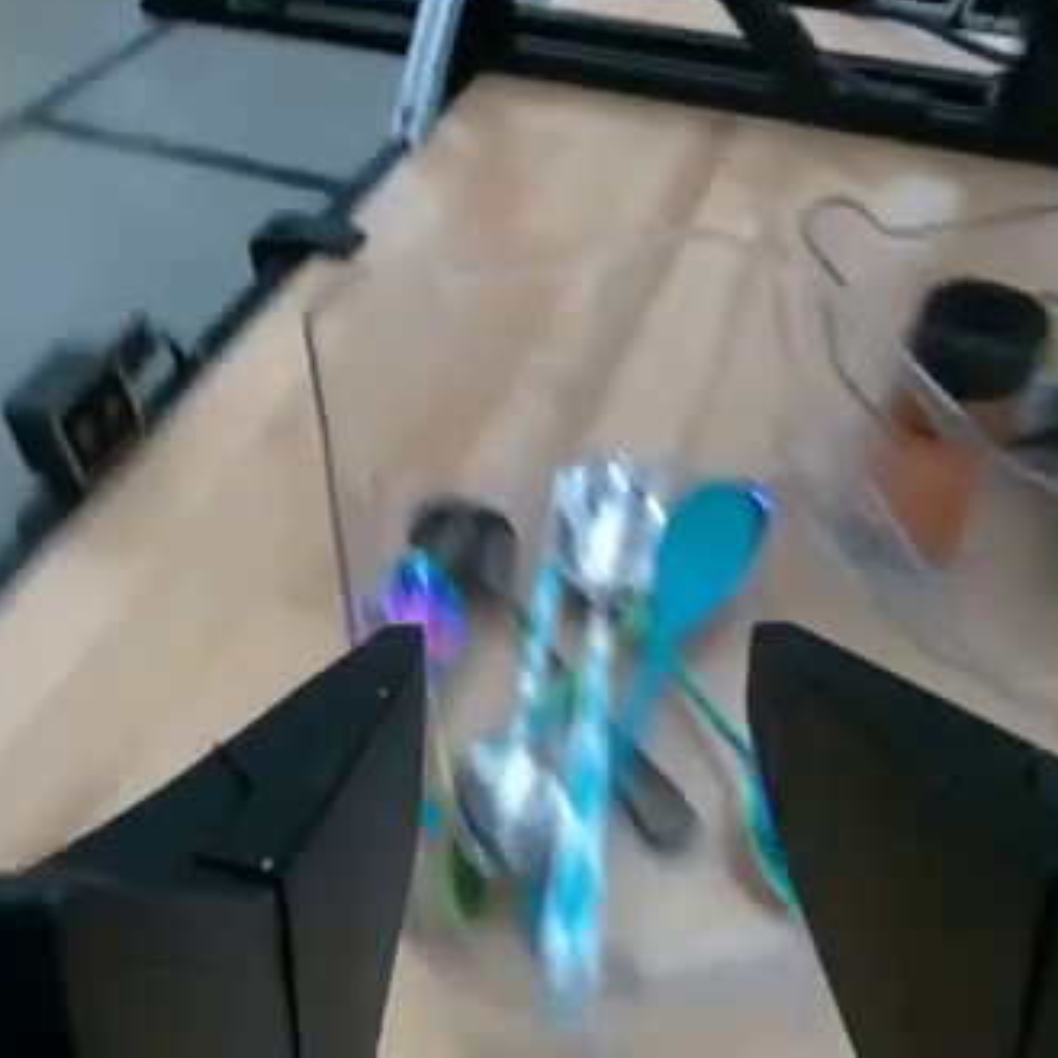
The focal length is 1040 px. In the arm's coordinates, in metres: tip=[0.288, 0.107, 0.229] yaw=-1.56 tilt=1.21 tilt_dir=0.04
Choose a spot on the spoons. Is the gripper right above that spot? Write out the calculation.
Spoons: at (593, 744)
Going straight down, the gripper lands: below the picture
Error right in the picture ≈ 0.012 m
Error up in the picture ≈ 0.131 m
Picture right, in the arm's axes = (cos(yaw), sin(yaw)) = (cos(-1.56), sin(-1.56)) = (0.011, -1.000)
Picture up, in the arm's axes = (-sin(yaw), cos(yaw)) = (1.000, 0.011)
Move = error right × picture right + error up × picture up = 0.012 × (0.011, -1.000) + 0.131 × (1.000, 0.011) = (0.131, -0.011) m
Target = tip + move = (0.288, 0.107) + (0.131, -0.011) = (0.419, 0.096) m
Distance to move = √(0.131² + (-0.011)²) = 0.131 m
Lined up (within 0.02 m)? 0.131 ≥ 0.02, so no
